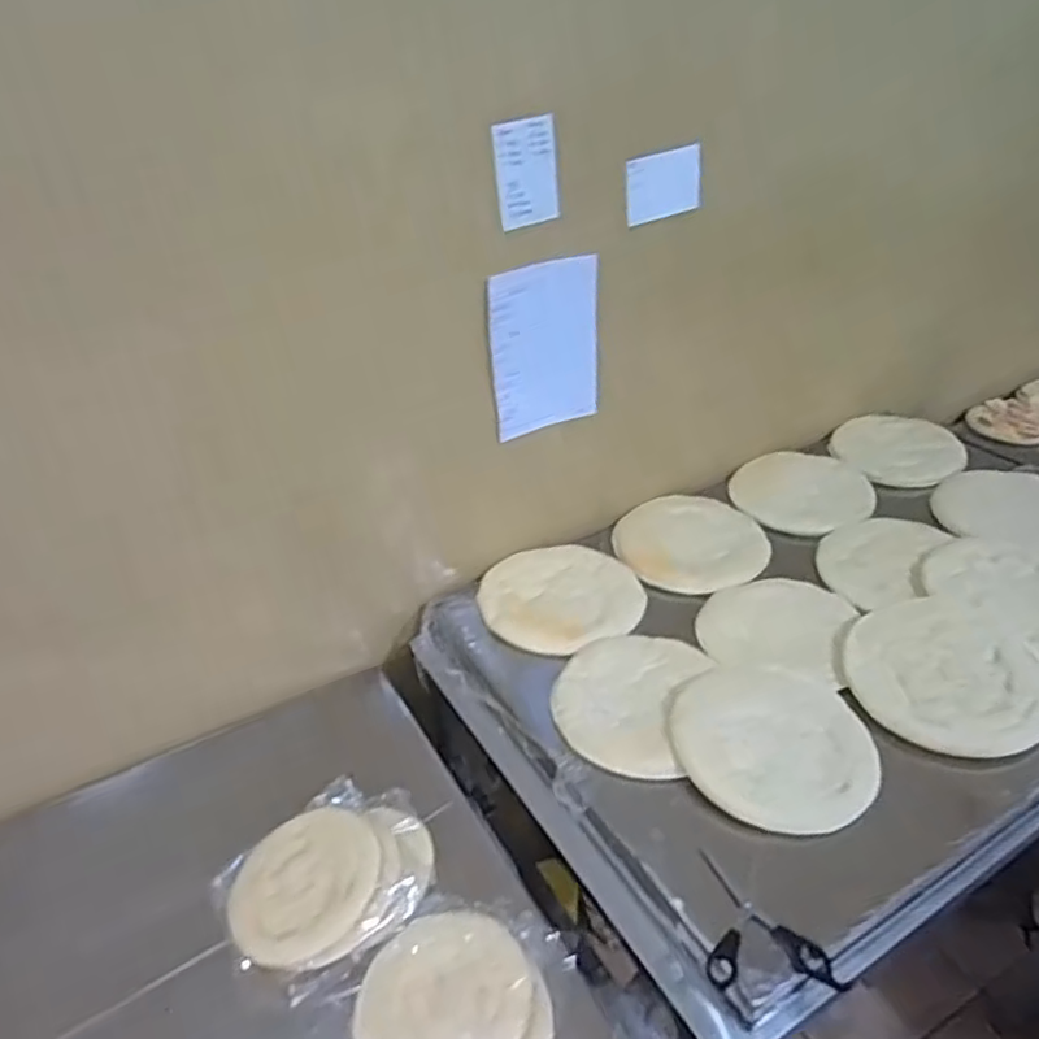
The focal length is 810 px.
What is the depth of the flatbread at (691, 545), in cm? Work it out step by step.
Edge pixels: (612, 545), (771, 545)
Real span ≈ 22.2 cm
Span in the image = 771 − 612 = 159 px
Depth = focal length × real span ÷ span in the image = 810 × 22.2 ÷ 159 = 113.1 cm
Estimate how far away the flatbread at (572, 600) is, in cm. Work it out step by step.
Edge pixels: (476, 600), (647, 600)
Real span ≈ 22.4 cm
Span in the image = 647 − 476 = 171 px
Depth = focal length × real span ÷ span in the image = 810 × 22.4 ÷ 171 = 106.1 cm
